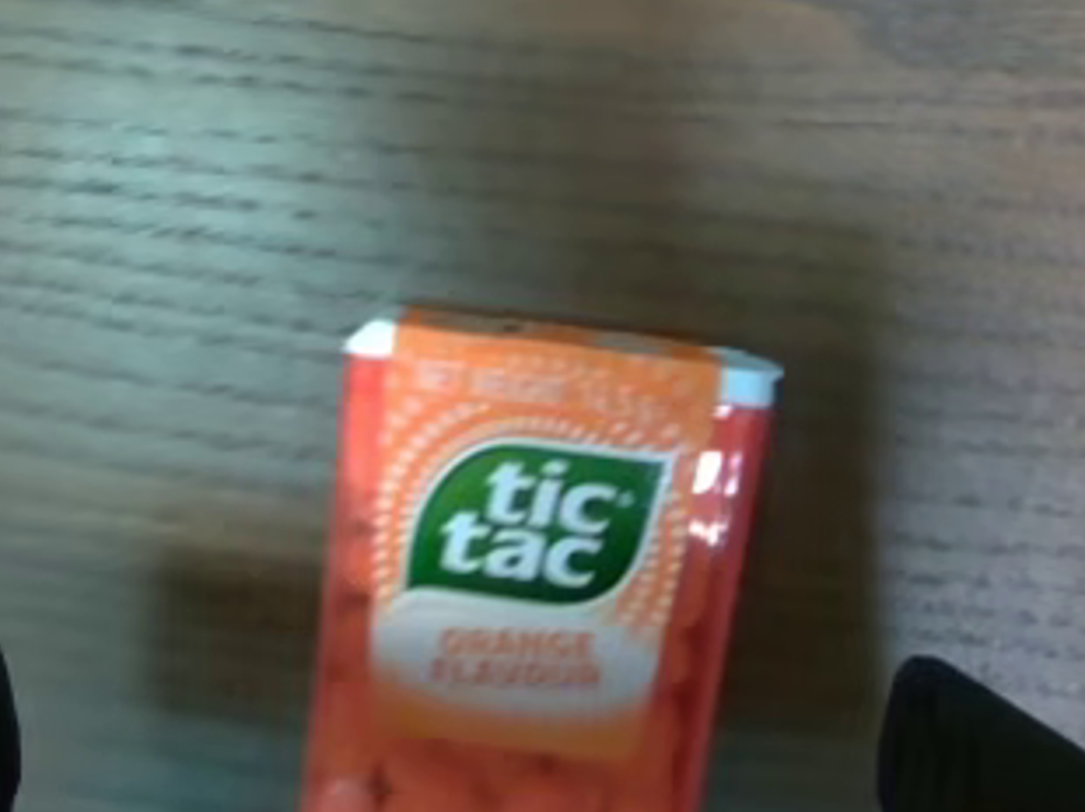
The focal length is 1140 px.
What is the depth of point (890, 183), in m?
0.11
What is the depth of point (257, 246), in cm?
11.5
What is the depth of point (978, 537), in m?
0.11
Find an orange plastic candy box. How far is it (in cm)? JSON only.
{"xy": [554, 446], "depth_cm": 9.8}
